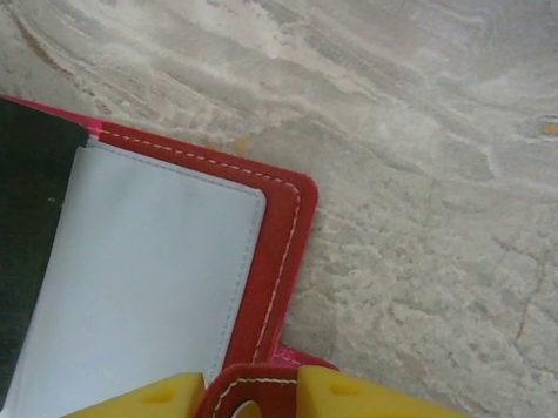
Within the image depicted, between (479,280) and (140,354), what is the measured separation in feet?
0.271

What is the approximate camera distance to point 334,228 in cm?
10.9

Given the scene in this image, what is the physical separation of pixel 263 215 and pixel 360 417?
0.050m

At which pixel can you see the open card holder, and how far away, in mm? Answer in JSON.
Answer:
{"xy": [282, 229], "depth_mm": 107}

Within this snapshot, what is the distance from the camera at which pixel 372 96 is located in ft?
0.346

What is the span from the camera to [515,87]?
0.100 meters

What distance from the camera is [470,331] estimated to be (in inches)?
4.10

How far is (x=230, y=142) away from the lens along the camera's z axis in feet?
0.368

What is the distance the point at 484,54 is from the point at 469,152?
0.82 inches

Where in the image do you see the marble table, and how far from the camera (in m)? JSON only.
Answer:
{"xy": [431, 88], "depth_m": 0.103}

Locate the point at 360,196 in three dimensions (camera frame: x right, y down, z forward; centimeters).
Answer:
(1.8, -0.3, 10.7)

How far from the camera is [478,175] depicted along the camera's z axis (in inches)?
4.03

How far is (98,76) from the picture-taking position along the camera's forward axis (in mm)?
118

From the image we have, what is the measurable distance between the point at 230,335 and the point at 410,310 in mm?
42

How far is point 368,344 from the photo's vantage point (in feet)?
0.356

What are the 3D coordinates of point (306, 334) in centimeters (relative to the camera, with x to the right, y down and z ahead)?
(0.6, 3.0, 11.1)
